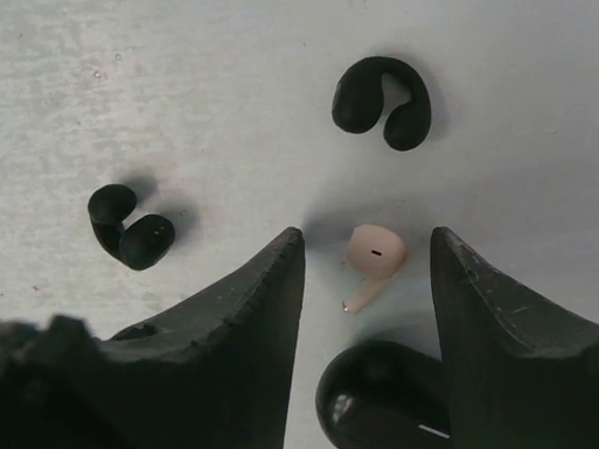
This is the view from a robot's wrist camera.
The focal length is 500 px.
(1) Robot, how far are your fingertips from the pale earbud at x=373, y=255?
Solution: Estimated at 7 mm.
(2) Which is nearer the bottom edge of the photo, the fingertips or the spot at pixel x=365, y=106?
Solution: The fingertips are nearer the bottom of the photo than the spot at pixel x=365, y=106.
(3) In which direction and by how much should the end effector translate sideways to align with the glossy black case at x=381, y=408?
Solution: Looks like 5 mm right.
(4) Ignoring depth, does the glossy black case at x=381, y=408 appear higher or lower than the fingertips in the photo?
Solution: In the photo, the glossy black case at x=381, y=408 appears lower than the fingertips.
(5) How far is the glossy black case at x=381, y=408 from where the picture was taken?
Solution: 147 mm or so.
